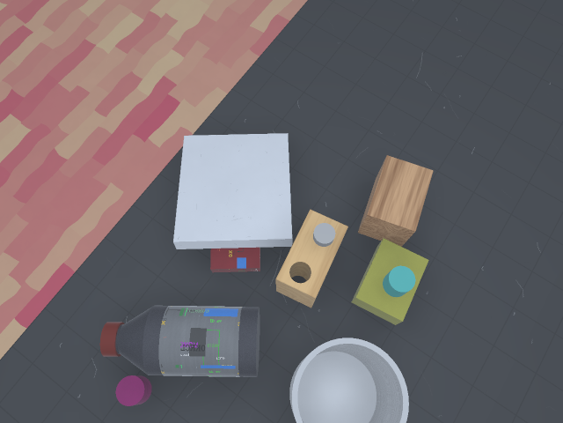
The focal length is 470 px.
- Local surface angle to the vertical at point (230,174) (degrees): 79
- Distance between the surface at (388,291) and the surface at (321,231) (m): 0.085
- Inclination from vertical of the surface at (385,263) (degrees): 90
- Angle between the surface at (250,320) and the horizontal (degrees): 32
